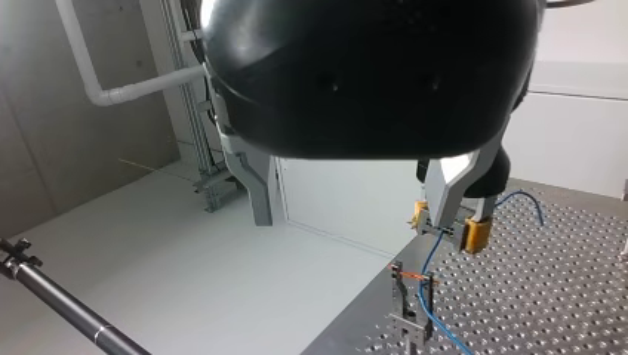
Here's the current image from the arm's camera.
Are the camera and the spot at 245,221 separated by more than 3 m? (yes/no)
No.

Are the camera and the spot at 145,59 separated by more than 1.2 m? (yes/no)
Yes.

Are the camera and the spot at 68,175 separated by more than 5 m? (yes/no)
No.

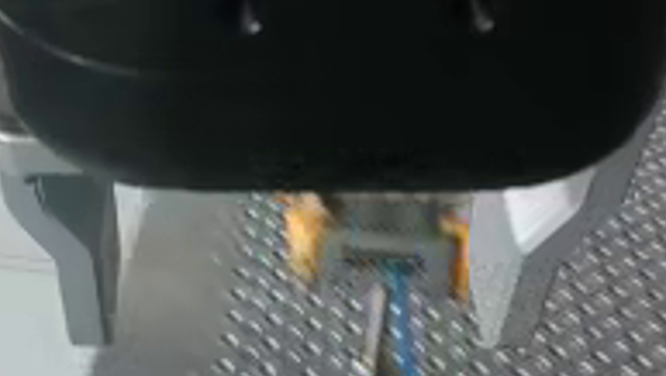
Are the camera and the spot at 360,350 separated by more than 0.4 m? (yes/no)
Yes.

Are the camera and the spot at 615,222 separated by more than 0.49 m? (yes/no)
Yes.

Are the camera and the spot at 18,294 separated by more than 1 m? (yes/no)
Yes.

